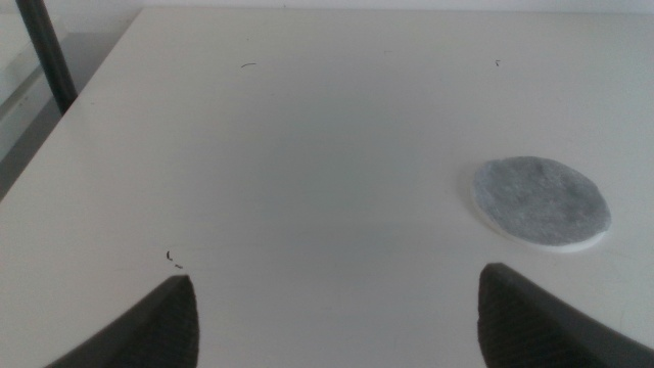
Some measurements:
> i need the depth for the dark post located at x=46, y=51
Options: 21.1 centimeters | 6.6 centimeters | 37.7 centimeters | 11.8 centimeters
37.7 centimeters
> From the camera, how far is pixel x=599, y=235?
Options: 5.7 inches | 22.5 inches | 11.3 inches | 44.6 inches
11.3 inches
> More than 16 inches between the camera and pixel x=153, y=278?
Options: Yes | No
No
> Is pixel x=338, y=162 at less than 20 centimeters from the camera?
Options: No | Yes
No
